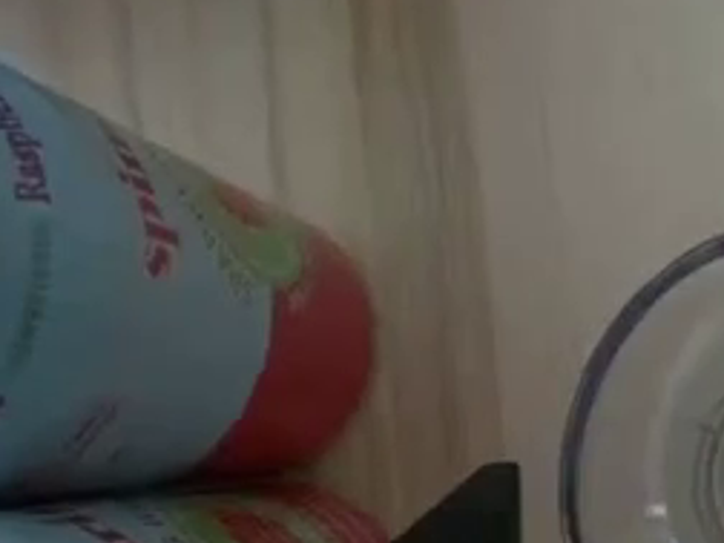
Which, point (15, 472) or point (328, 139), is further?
point (328, 139)

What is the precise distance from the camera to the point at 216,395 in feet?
0.533

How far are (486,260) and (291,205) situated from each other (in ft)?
0.174

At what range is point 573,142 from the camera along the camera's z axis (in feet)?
0.716

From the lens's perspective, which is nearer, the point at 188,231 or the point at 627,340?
the point at 188,231

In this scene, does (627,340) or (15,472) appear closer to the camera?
(15,472)

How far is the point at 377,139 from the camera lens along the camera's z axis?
0.779ft

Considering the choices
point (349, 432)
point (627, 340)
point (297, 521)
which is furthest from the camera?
point (349, 432)

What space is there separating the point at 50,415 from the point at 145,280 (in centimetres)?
2.3

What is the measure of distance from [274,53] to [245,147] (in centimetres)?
2.6

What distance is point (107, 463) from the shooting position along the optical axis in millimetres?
150

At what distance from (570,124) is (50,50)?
14.8 centimetres

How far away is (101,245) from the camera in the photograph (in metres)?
0.136

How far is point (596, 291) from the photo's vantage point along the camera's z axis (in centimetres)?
21.0

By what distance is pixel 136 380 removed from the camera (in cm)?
14.4

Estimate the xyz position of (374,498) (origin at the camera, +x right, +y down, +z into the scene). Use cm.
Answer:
(0.3, 5.4, 22.1)

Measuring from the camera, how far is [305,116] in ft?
0.807

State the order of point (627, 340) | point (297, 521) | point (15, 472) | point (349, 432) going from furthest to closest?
1. point (349, 432)
2. point (627, 340)
3. point (297, 521)
4. point (15, 472)

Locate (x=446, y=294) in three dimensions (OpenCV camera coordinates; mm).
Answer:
(21, 6, 223)

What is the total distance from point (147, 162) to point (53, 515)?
0.055 meters

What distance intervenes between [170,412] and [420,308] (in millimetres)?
85

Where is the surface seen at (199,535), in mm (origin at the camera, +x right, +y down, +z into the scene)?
(-26, 43, 156)

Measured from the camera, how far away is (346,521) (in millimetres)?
196
